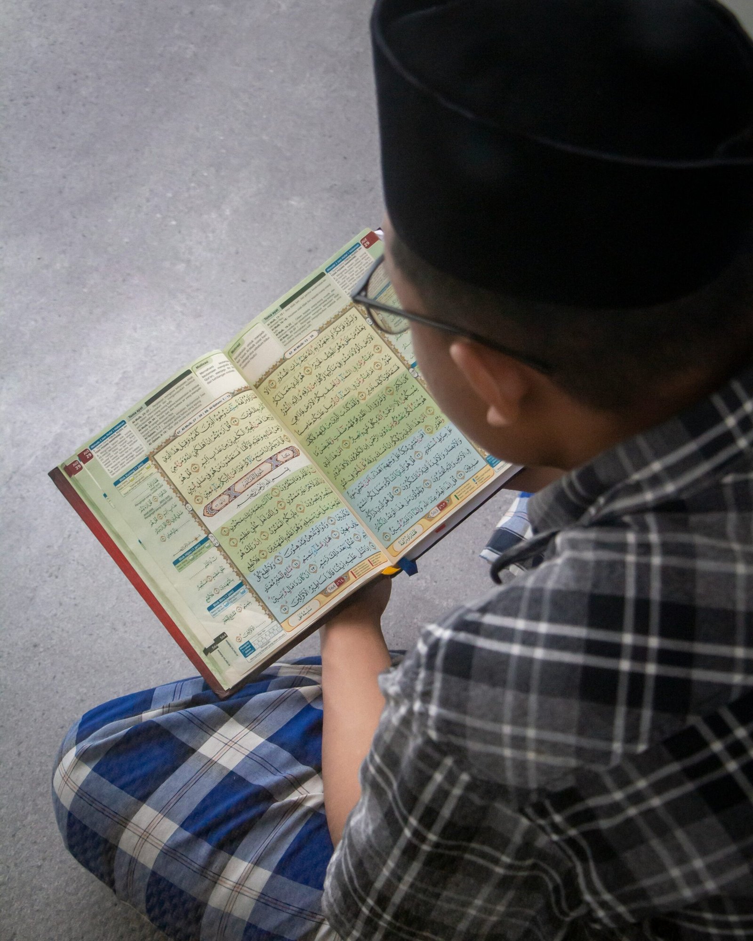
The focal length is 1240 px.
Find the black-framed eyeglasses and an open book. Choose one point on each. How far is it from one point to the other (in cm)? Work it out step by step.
Black-framed eyeglasses: at (401, 319), depth ≈ 83.5 cm
Open book: at (276, 474), depth ≈ 97.0 cm
Offset in the image plane ≈ 14.2 cm
Depth offset = 97.0 - 83.5 = 13.5 cm
Straight-line distance = √(offset in the image plane² + depth offset²) = √(14.2² + 13.5²) = 19.6 cm
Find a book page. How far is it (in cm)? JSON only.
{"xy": [221, 515], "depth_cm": 96.4}
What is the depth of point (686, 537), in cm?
68.8
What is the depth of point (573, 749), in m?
0.686
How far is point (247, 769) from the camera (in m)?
0.949
